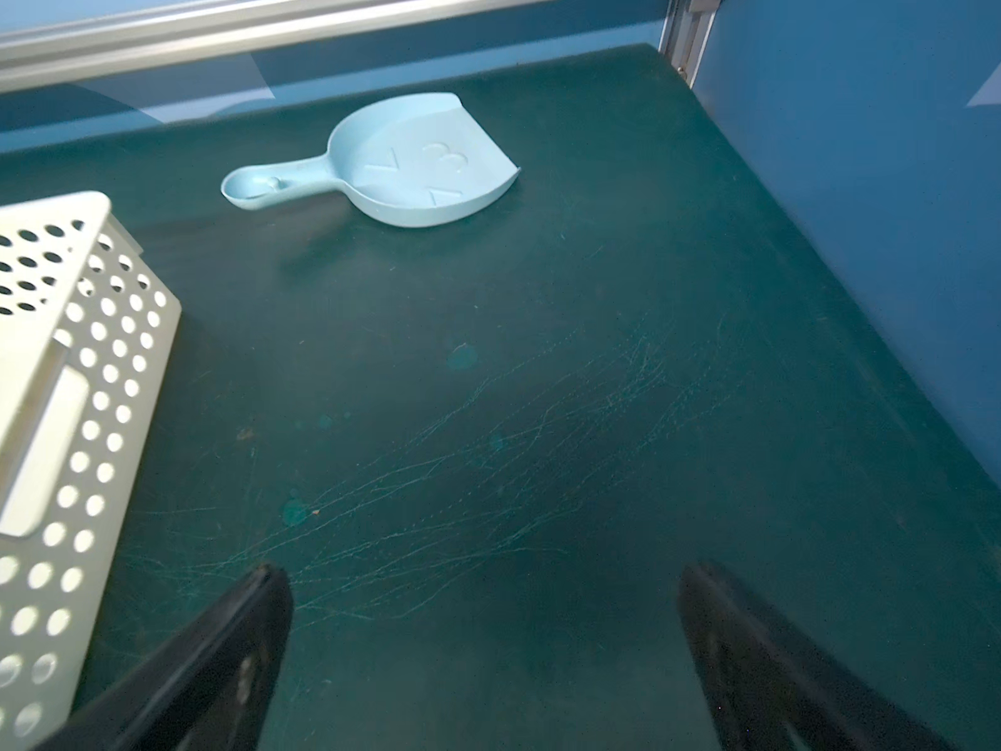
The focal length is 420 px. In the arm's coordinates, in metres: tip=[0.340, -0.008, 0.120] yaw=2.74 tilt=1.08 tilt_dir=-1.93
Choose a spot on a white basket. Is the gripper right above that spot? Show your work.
White basket: at (10, 415)
Going straight down, the gripper lands at: (495, 638)
Offset right in the picture ~ -0.185 m
Offset up in the picture ~ 0.063 m
Picture right, in the arm's axes = (cos(yaw), sin(yaw)) = (cos(2.74), sin(2.74)) = (-0.920, 0.391)
Picture up, in the arm's axes = (-sin(yaw), cos(yaw)) = (-0.391, -0.920)
Move = offset right * picture right + offset up * picture up = -0.185 * (-0.920, 0.391) + 0.063 * (-0.391, -0.920) = (0.146, -0.130) m
Target = tip + move = (0.340, -0.008) + (0.146, -0.130) = (0.486, -0.138) m
Length of the move = sqrt(0.146**2 + (-0.130)**2) = 0.195 m
Lined up (within 0.02 m)? 0.195 >= 0.02, so no
